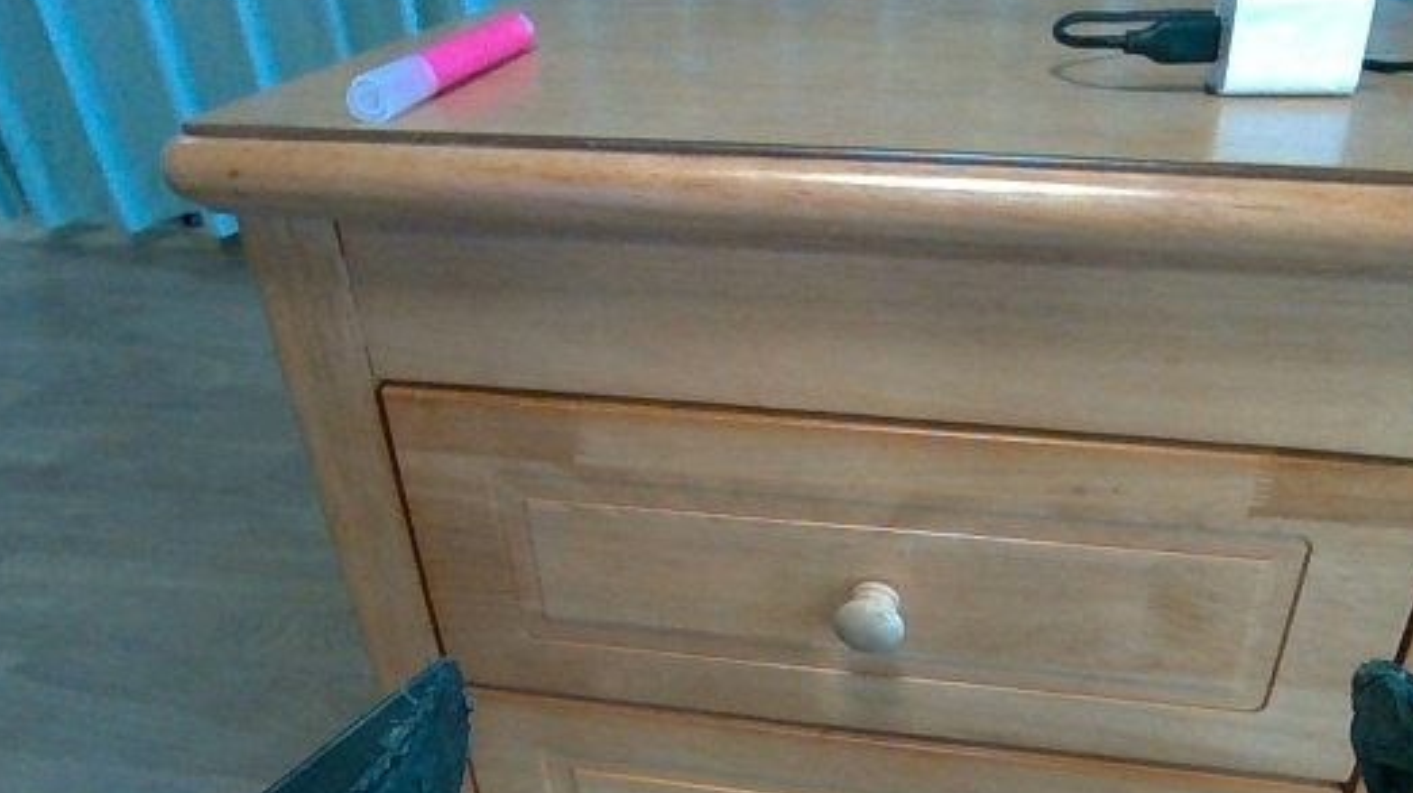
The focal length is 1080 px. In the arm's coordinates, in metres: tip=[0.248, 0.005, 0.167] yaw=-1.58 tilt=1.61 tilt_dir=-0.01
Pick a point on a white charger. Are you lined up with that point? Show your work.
White charger: pixel (1297, 36)
Where the gripper would land, going straight down: below the picture
Error right in the picture ≈ 0.157 m
Error up in the picture ≈ 0.306 m
Picture right, in the arm's axes = (cos(yaw), sin(yaw)) = (cos(-1.58), sin(-1.58)) = (-0.009, -1.000)
Picture up, in the arm's axes = (-sin(yaw), cos(yaw)) = (1.000, -0.009)
Move = error right × picture right + error up × picture up = 0.157 × (-0.009, -1.000) + 0.306 × (1.000, -0.009) = (0.305, -0.160) m
Target = tip + move = (0.248, 0.005) + (0.305, -0.160) = (0.553, -0.155) m
Length of the move = √(0.305² + (-0.160)²) = 0.344 m
Lined up (within 0.02 m)? 0.344 ≥ 0.02, so no
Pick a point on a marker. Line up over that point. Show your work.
Marker: pixel (442, 63)
Where the gripper would land, going straight down: below the picture
Error right in the picture ≈ -0.138 m
Error up in the picture ≈ 0.320 m
Picture right, in the arm's axes = (cos(yaw), sin(yaw)) = (cos(-1.58), sin(-1.58)) = (-0.009, -1.000)
Picture up, in the arm's axes = (-sin(yaw), cos(yaw)) = (1.000, -0.009)
Move = error right × picture right + error up × picture up = -0.138 × (-0.009, -1.000) + 0.320 × (1.000, -0.009) = (0.321, 0.135) m
Target = tip + move = (0.248, 0.005) + (0.321, 0.135) = (0.569, 0.140) m
Length of the move = √(0.321² + 0.135²) = 0.348 m
Lined up to begin with (within 0.02 m)? 0.348 ≥ 0.02, so no
